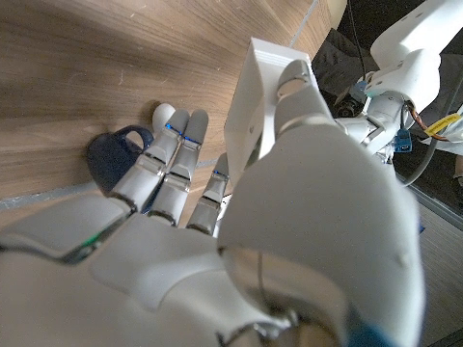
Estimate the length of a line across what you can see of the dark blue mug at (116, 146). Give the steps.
Actual size ≈ 9.4 cm
Opposite edges: (91, 176), (135, 125)
Apparent size = √((135 − 91)² + (176 − 125)²) = 67 px
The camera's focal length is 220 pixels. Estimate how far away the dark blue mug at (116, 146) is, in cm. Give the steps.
Depth = focal length × actual size / apparent size = 220 × 9.4 / 67 = 30.9 cm
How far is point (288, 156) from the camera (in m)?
0.069
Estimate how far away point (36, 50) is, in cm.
21.2
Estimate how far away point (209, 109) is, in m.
0.480
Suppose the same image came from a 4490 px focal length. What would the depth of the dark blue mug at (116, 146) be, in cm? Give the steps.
Depth = focal length × actual size / apparent size = 4490 × 9.4 / 67 = 629.9 cm
